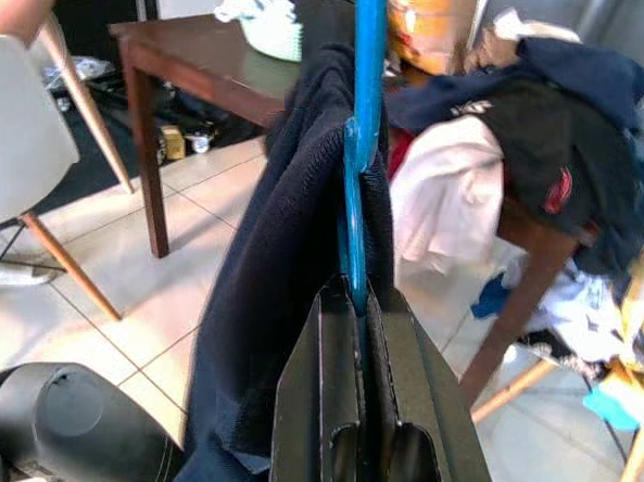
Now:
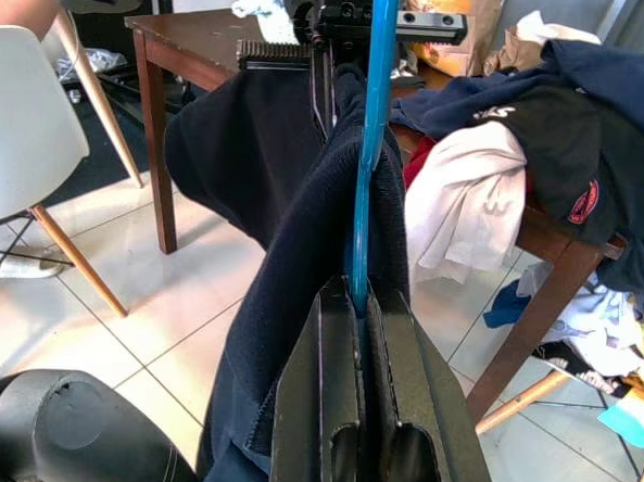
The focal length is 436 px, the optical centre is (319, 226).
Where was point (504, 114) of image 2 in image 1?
[481, 110]
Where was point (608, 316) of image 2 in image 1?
[589, 303]
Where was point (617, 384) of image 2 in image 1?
[599, 369]
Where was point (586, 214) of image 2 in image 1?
[561, 203]
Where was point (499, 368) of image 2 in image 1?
[485, 357]
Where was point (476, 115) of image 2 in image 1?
[454, 111]
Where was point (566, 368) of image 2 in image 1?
[550, 355]
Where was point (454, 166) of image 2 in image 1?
[433, 160]
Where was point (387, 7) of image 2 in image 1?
moved
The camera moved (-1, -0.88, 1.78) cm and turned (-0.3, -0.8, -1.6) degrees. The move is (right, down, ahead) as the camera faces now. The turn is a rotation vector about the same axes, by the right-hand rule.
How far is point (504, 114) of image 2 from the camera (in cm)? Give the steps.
Match in image 1: (481, 110)
Lens distortion: small
Without the rotation = (481, 110) rotated by (0.3, 0.8, 1.6) degrees = (491, 112)
Shift in x = 491 - 504 = -13 px
Pixels from centre = 491 - 319 = 172 px
Depth = (focal length · move right - pixels from centre · move ahead) / shift = (436 · (-1) - 172 · 1.78) / (-13) = (-436 - 306.16) / (-13) = -742.16 / (-13) = 57.1 cm
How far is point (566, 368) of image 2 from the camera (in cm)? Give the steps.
Match in image 1: (550, 355)
Lens distortion: small
Without the rotation = (550, 355) rotated by (0.3, 0.8, 1.6) degrees = (554, 360)
Shift in x = 554 - 566 = -12 px
Pixels from centre = 554 - 319 = 235 px
Depth = (focal length · move right - pixels from centre · move ahead) / shift = (436 · (-1) - 235 · 1.78) / (-12) = (-436 - 418.3) / (-12) = -854.3 / (-12) = 71.2 cm
